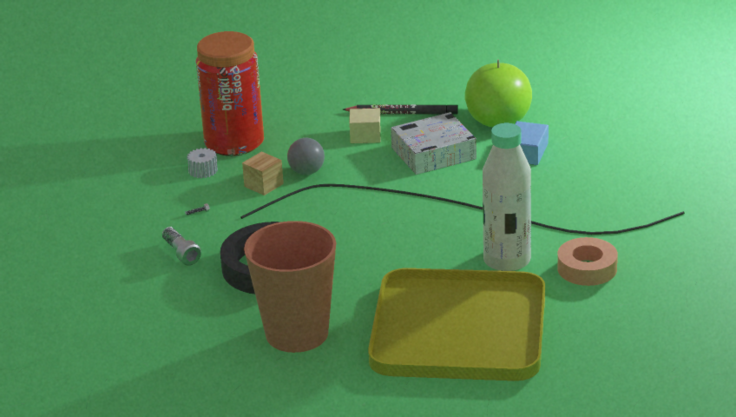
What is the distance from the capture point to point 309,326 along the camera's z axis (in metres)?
1.833

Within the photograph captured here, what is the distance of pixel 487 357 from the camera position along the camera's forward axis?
182.5 centimetres

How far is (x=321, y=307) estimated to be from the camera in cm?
182.9

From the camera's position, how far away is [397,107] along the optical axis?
2.243 meters

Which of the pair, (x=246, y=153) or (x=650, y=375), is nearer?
(x=650, y=375)

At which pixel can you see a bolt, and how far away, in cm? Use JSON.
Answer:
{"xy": [182, 247], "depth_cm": 198.0}

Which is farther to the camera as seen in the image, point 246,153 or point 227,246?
point 246,153

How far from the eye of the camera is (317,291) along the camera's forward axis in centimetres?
181.1

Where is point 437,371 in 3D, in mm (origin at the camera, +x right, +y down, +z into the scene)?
(67, 157, 1801)

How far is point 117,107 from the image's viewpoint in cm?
229.6

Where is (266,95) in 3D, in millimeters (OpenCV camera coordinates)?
(-125, -139, 2304)

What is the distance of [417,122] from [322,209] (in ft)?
0.588

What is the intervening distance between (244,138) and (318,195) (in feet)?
0.427

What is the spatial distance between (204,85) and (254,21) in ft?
1.183

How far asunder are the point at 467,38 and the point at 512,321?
631 millimetres

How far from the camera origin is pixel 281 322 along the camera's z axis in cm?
182.8

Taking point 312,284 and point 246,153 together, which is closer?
point 312,284

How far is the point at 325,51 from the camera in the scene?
2.398 metres
